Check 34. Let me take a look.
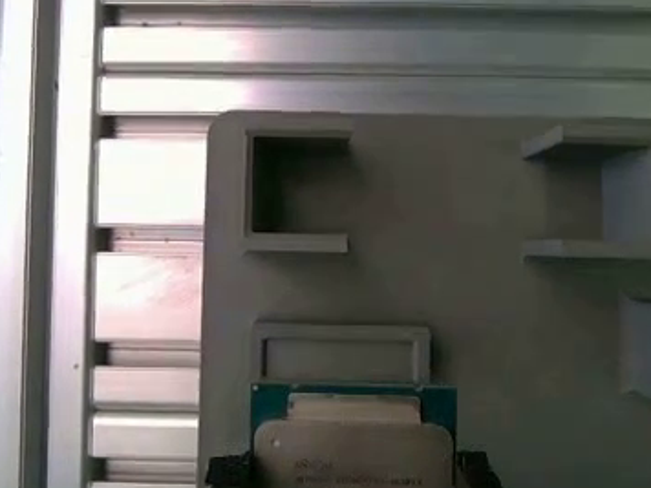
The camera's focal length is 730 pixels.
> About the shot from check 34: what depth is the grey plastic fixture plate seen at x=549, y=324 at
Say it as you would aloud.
Twenty-five centimetres
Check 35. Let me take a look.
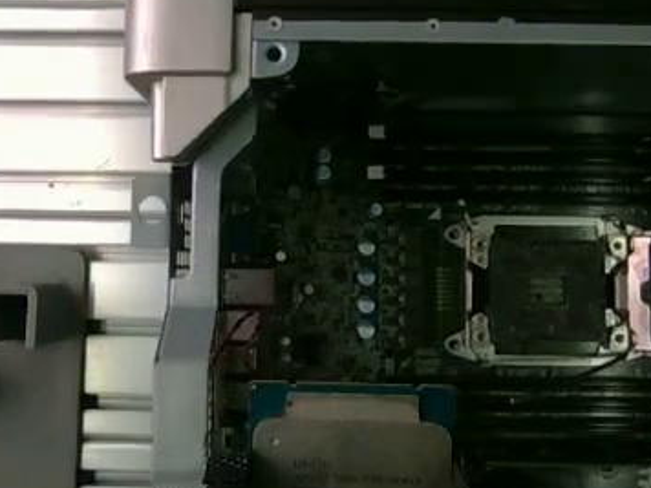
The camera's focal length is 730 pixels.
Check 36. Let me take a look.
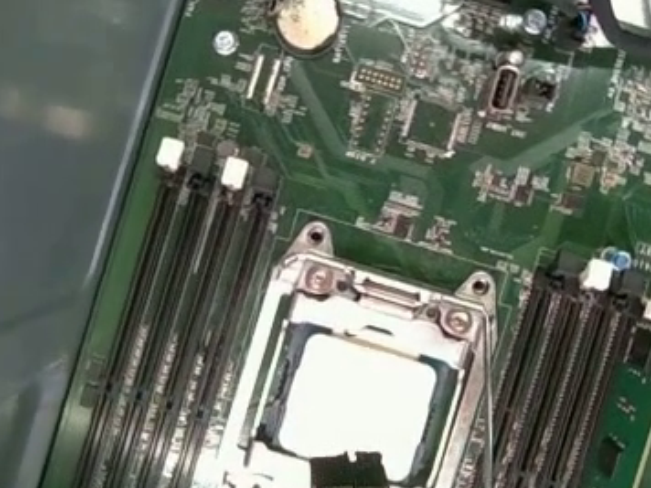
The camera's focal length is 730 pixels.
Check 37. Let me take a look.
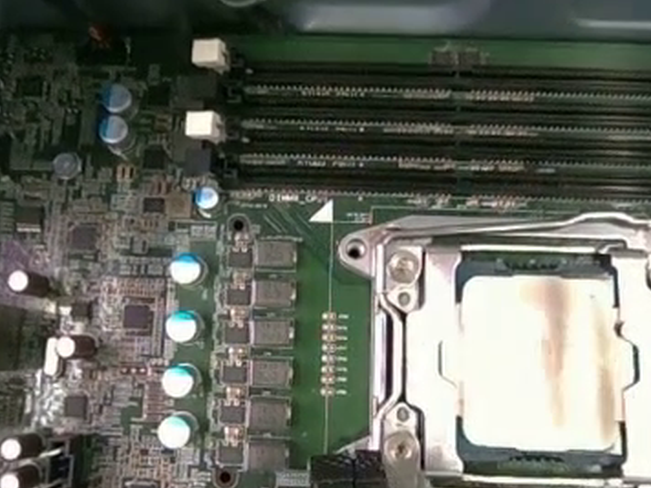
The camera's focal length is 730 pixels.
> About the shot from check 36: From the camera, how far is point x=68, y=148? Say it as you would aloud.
Eighteen centimetres
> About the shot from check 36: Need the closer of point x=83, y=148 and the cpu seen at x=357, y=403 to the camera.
Point x=83, y=148
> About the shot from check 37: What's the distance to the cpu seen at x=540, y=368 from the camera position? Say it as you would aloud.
Nineteen centimetres
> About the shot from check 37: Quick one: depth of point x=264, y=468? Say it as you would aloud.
Nineteen centimetres
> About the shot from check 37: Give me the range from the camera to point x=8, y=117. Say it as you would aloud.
Twenty centimetres
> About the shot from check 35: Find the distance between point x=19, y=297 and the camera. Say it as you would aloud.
Thirty-six centimetres
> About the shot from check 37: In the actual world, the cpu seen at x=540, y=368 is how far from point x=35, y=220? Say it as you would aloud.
Fourteen centimetres
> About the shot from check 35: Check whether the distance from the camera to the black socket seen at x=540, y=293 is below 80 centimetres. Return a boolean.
True
